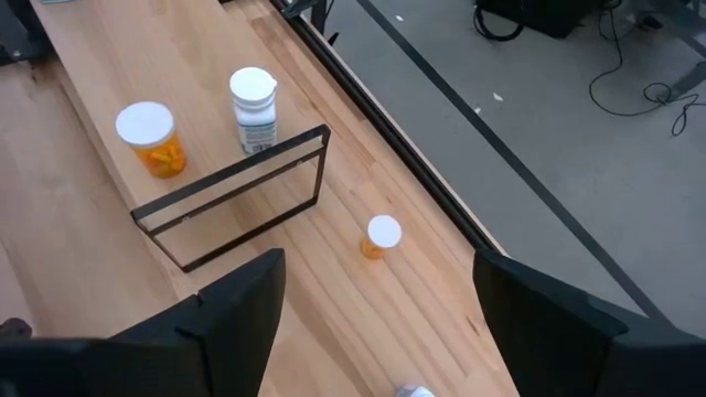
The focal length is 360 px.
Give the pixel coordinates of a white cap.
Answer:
(417, 394)

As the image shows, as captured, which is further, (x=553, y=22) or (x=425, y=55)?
(x=553, y=22)

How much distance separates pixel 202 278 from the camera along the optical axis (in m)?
0.46

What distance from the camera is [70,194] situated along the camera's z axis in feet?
1.57

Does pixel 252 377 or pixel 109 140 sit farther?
pixel 109 140

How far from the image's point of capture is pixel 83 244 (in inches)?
17.89

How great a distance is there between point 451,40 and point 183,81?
1.96 metres

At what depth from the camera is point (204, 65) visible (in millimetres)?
423

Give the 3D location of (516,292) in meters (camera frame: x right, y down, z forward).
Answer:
(0.039, 0.021, 0.083)

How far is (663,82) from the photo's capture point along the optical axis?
218.6cm

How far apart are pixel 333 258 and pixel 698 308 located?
1.88 m

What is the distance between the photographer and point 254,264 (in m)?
0.09

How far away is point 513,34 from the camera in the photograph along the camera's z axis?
2.07 metres

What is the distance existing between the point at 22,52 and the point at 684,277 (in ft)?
7.61

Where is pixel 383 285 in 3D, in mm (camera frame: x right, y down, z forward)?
(46, 117, 500)

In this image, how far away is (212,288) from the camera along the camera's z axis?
0.08 m

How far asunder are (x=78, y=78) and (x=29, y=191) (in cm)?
19.6

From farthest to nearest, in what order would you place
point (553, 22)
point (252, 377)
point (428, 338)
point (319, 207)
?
point (553, 22)
point (319, 207)
point (428, 338)
point (252, 377)
